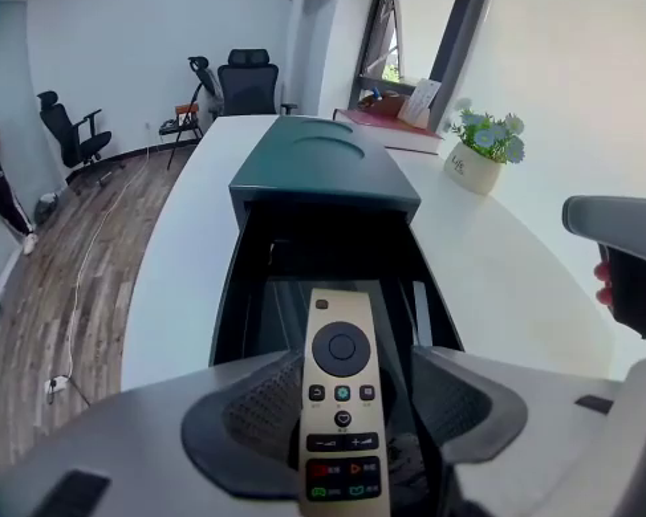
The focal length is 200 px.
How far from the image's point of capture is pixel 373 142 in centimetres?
23.4

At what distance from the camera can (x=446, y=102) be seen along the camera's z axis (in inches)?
26.06

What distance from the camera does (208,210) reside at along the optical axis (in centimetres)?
22.7

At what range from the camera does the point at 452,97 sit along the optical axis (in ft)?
2.086

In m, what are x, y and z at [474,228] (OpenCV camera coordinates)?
(0.229, -0.046, 0.250)

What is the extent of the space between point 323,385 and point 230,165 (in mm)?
339

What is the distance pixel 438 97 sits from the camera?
2.095 ft

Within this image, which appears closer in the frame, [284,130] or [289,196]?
[289,196]

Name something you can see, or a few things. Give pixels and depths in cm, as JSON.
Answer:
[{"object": "slim pale-gold remote control", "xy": [341, 347], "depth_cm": 10.2}, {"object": "dark teal rectangular box", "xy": [317, 169], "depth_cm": 16.3}]

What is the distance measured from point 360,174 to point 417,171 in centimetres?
27.4

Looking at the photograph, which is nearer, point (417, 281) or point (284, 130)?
point (417, 281)

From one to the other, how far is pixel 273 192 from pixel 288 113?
5.582 feet

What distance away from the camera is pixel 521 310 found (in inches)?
6.32

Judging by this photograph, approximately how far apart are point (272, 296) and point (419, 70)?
165.6 cm

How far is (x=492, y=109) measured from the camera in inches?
19.56

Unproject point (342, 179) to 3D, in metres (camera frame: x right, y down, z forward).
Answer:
(0.015, -0.063, 0.153)

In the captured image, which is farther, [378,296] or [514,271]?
[514,271]

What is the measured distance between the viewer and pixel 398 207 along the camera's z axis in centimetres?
15.0
